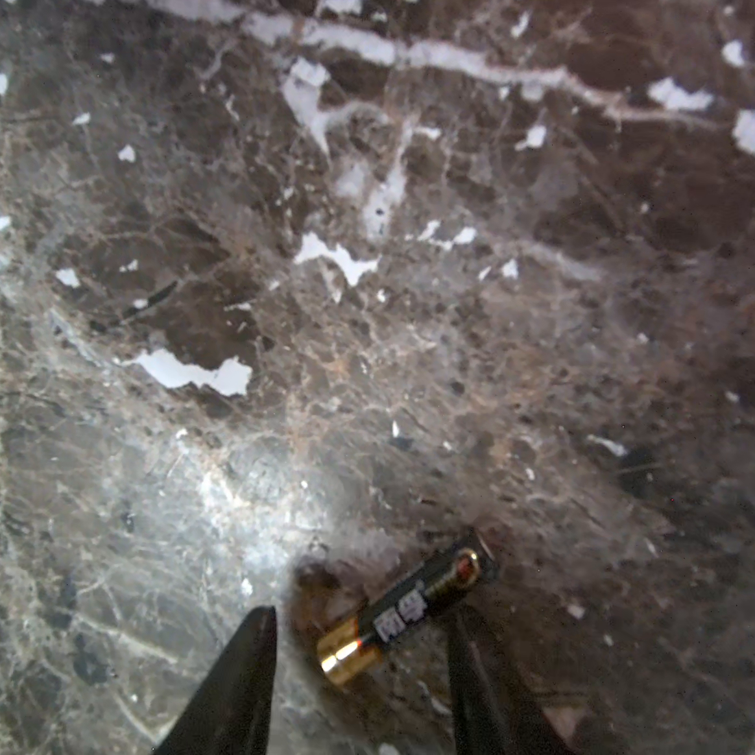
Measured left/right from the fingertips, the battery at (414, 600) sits 1.3 centimetres to the right.
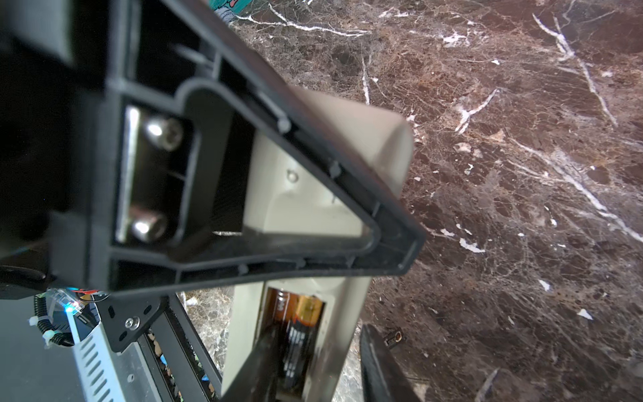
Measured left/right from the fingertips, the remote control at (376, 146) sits 1.7 centimetres to the right.
